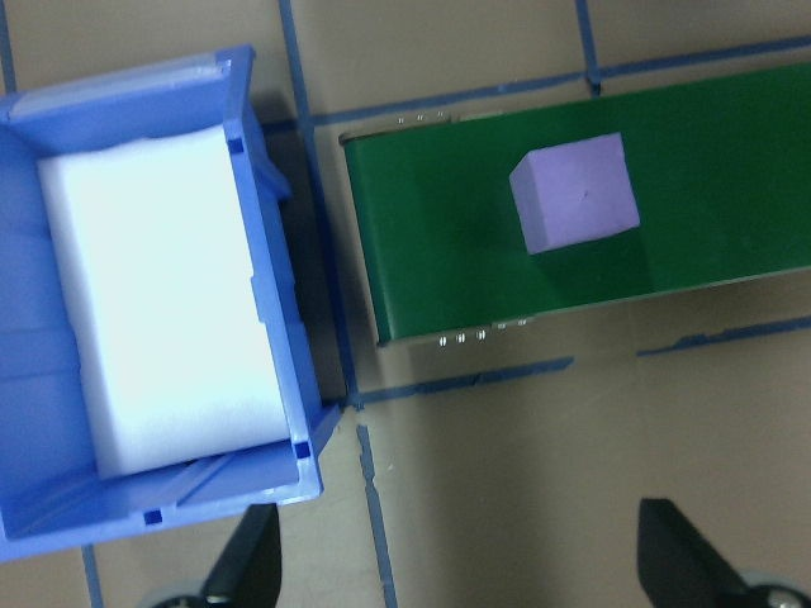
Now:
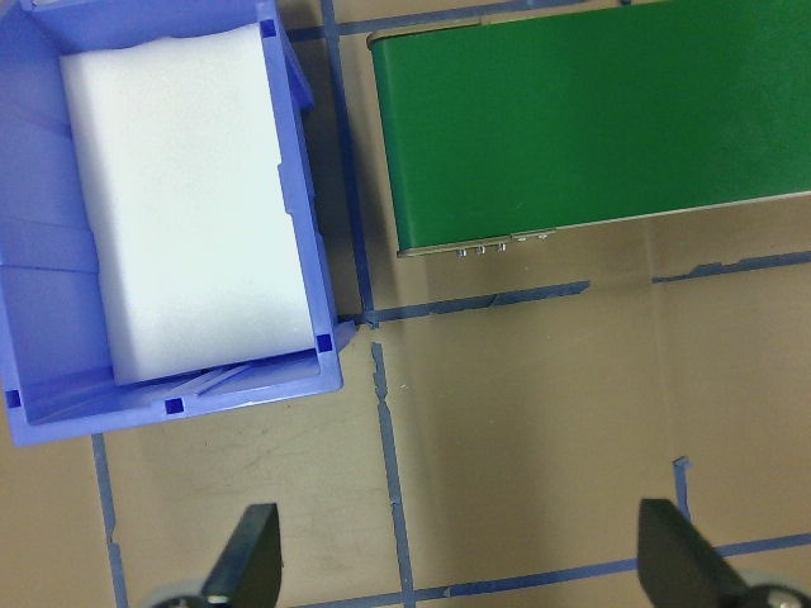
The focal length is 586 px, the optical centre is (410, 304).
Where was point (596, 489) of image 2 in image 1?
[588, 566]
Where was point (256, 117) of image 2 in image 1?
[234, 210]
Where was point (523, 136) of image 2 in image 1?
[498, 225]
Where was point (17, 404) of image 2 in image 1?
out of view
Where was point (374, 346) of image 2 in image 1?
[360, 428]
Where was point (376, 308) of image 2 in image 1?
[361, 390]
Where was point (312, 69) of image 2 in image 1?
[289, 155]
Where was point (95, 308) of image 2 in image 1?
[78, 406]
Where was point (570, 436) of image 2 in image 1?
[560, 513]
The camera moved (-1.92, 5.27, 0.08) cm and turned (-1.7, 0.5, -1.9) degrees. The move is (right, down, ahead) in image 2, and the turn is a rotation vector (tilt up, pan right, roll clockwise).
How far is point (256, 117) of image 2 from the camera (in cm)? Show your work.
Match in image 1: (234, 210)
Lens distortion: small
Without the rotation = (234, 210) rotated by (1.7, -0.5, 1.9) degrees = (231, 186)
Shift in y = 186 - 117 = 69 px
Pixels from centre = 186 - 304 = -118 px
Depth = (focal length * move down - pixels from centre * move ahead) / shift = (586 * 5.27 - (-118) * 0.08) / 69 = (3088.22 - (-9.44)) / 69 = 3097.66 / 69 = 44.9 cm
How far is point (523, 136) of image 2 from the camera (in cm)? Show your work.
Match in image 1: (498, 225)
Lens distortion: small
Without the rotation = (498, 225) rotated by (1.7, -0.5, 1.9) degrees = (496, 210)
Shift in y = 210 - 136 = 74 px
Pixels from centre = 210 - 304 = -94 px
Depth = (focal length * move down - pixels from centre * move ahead) / shift = (586 * 5.27 - (-94) * 0.08) / 74 = (3088.22 - (-7.52)) / 74 = 3095.74 / 74 = 41.8 cm
